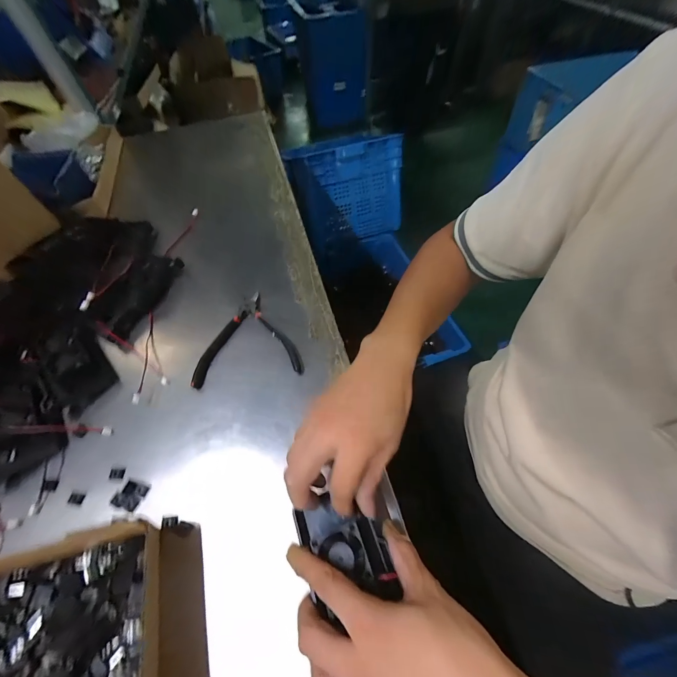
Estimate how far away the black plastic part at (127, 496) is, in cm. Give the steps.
Edges: (141, 481), (119, 510)
Real span across the line of sight ≈ 3.6 cm
Span in the image = √((141 − 119)² + (510 − 481)²) = 36 px
Focal length ≈ 300 px
Distance from the camera = focal length × real span ÷ span in the image = 300 × 3.6 ÷ 36 = 30.0 cm
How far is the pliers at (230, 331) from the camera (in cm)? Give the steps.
Edges: (194, 369), (304, 369)
Real span across the line of sight ≈ 13.9 cm
Span in the image = 304 − 194 = 110 px
Distance from the camera = focal length × real span ÷ span in the image = 300 × 13.9 ÷ 110 = 37.9 cm
